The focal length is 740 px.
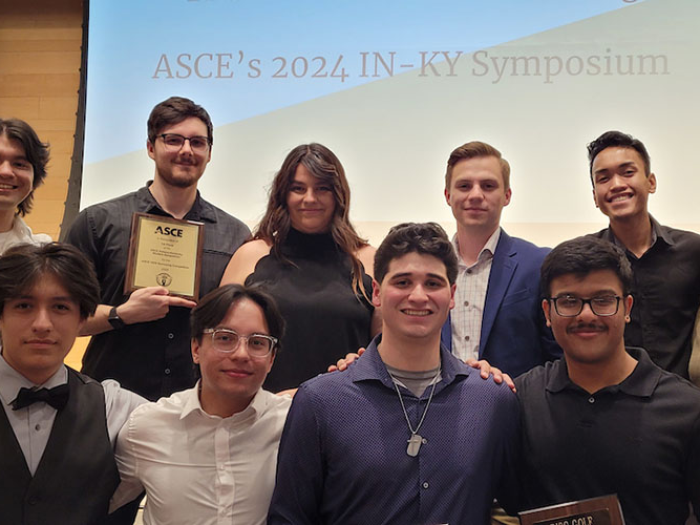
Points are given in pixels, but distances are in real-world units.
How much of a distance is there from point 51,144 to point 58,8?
97 cm

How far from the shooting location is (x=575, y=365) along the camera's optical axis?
2011 mm

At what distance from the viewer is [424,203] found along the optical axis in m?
4.51

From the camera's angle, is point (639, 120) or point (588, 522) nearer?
point (588, 522)

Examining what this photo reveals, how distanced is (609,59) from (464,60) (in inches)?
34.2

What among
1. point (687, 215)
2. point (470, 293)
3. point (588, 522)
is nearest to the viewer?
point (588, 522)

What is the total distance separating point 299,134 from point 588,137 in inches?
69.4

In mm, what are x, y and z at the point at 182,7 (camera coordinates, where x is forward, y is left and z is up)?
(4712, 1057, 1605)

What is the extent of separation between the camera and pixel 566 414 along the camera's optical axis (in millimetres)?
1978

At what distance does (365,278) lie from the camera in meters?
2.66

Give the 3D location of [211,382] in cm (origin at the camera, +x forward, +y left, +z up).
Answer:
(204, 38, -33)

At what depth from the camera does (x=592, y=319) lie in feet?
6.41

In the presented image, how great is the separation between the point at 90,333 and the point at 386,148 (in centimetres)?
239

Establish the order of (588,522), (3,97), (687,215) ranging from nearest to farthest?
1. (588,522)
2. (687,215)
3. (3,97)

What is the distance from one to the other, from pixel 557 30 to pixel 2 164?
329 centimetres

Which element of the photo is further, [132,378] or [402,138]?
[402,138]

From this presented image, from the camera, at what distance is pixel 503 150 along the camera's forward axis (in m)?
4.48

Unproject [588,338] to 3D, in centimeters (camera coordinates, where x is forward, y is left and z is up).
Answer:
(196, -64, -20)

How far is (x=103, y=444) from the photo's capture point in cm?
201

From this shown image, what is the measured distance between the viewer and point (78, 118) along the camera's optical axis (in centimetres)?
475

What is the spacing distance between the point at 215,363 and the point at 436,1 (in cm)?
330

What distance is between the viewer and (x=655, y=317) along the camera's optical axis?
104 inches

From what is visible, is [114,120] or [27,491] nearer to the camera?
[27,491]
